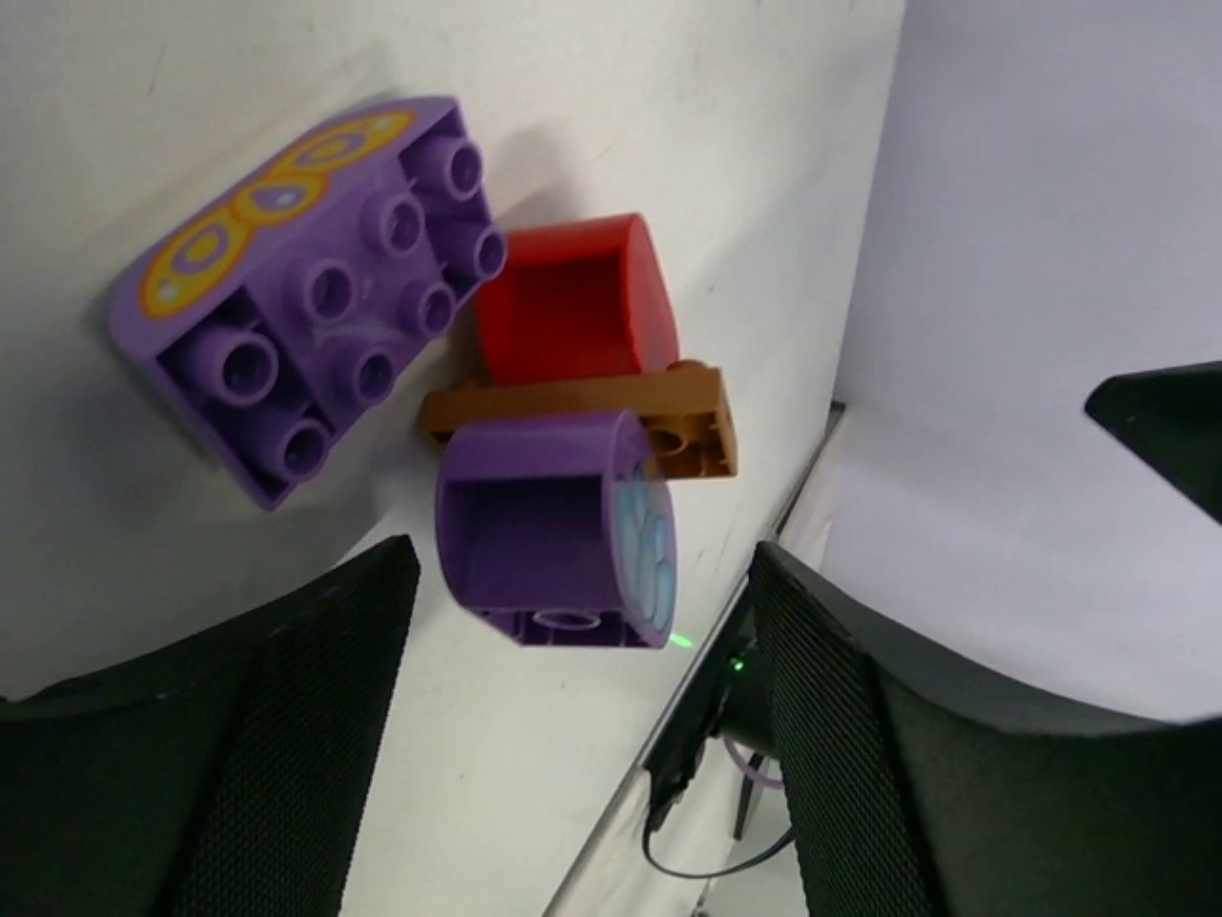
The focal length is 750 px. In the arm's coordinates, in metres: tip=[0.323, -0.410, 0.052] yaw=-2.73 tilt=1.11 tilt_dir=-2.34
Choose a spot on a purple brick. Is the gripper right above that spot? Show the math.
Purple brick: at (277, 314)
Spot straight below the gripper: (578, 552)
Offset right in the image ≈ -0.043 m
Offset up in the image ≈ 0.059 m
Image right, in the arm's axes = (cos(yaw), sin(yaw)) = (cos(-2.73), sin(-2.73)) = (-0.916, -0.400)
Image up, in the arm's axes = (-sin(yaw), cos(yaw)) = (0.400, -0.916)
Move = offset right × image right + offset up × image up = -0.043 × (-0.916, -0.400) + 0.059 × (0.400, -0.916) = (0.063, -0.037) m
New position = tip + move = (0.323, -0.410) + (0.063, -0.037) = (0.386, -0.447) m
Distance to move = √(0.063² + (-0.037)²) = 0.073 m
Lined up (within 0.02 m)? 0.073 ≥ 0.02, so no
